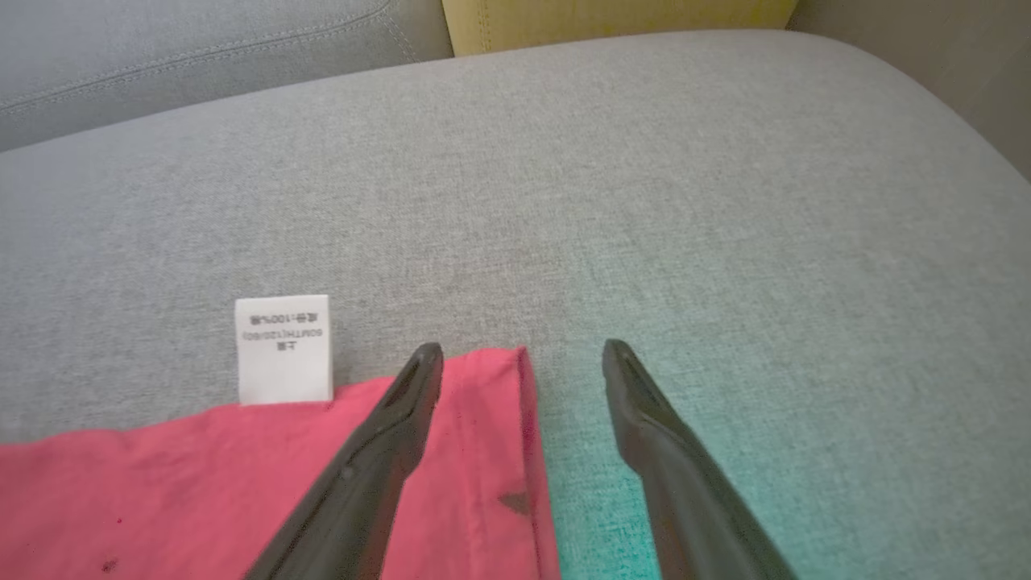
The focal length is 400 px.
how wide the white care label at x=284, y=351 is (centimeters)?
Roughly 2.8 centimeters.
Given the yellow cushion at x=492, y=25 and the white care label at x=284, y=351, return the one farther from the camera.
the yellow cushion
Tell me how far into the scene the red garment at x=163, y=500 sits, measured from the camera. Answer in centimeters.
About 10.6 centimeters.
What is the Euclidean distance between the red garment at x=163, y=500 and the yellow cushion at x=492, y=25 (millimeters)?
Roughly 359 millimeters in a straight line.
